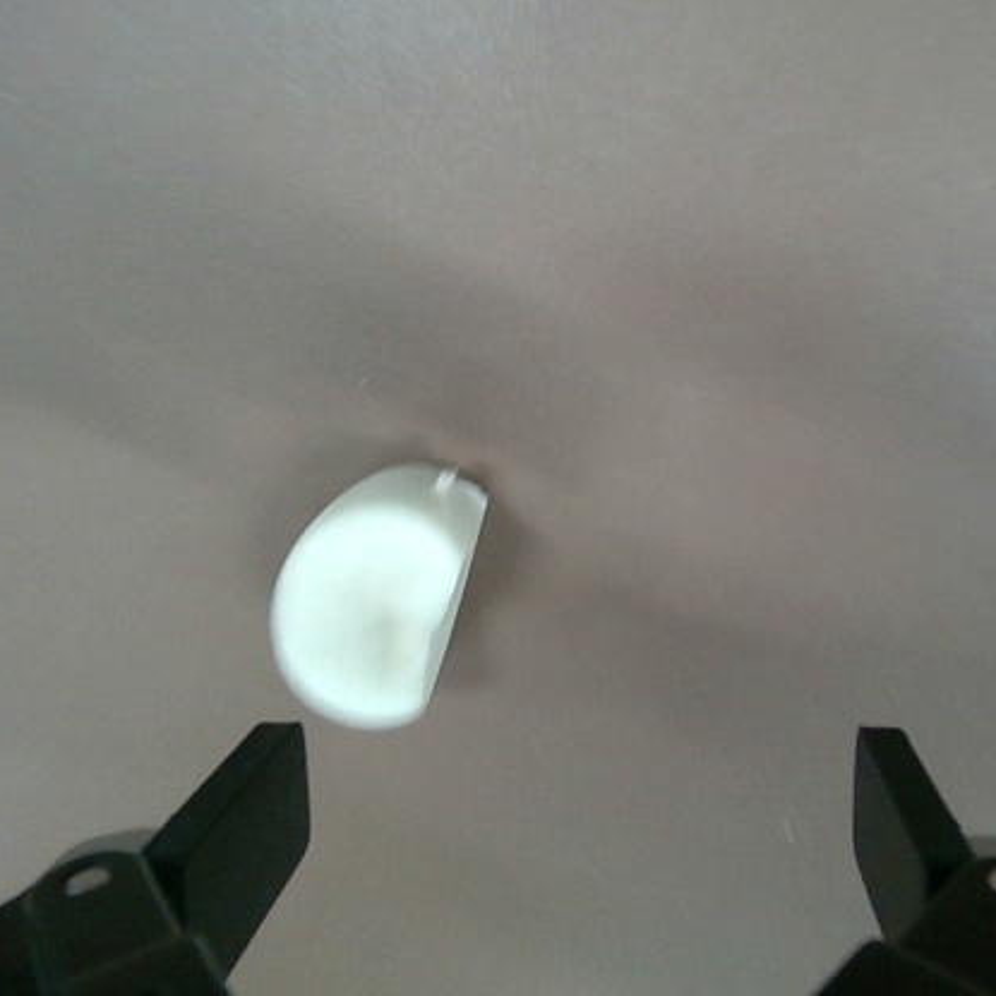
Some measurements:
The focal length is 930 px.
**Can I get the width of the bun? I need it in mm.**
44

**How long does the bun measure from end to end? I need it in mm.**
66

**From this vantage point, how far off is the bun? I need it in mm.**
224

